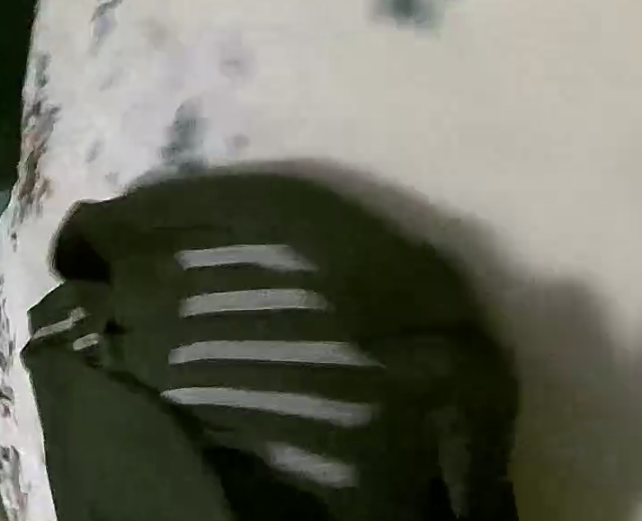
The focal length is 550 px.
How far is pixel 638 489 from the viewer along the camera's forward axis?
10.7cm

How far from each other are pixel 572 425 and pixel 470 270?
49 mm

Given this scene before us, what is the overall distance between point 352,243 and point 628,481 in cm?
10.0

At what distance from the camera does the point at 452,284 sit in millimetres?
144

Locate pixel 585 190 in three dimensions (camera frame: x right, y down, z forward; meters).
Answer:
(0.062, -0.018, 0.121)

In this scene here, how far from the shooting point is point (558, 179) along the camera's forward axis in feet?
0.413

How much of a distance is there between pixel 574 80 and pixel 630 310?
0.060 metres

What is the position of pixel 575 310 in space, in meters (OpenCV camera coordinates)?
(0.061, 0.011, 0.122)

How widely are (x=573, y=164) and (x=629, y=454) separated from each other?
0.238 feet

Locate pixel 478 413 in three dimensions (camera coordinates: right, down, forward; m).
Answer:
(0.039, 0.038, 0.129)

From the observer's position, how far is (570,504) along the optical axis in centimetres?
12.0

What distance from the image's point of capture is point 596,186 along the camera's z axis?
0.119 m

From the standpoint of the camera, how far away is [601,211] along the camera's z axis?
0.387ft

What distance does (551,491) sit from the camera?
0.124 metres

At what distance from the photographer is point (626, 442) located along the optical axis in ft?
0.363

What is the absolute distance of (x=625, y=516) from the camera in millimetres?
109
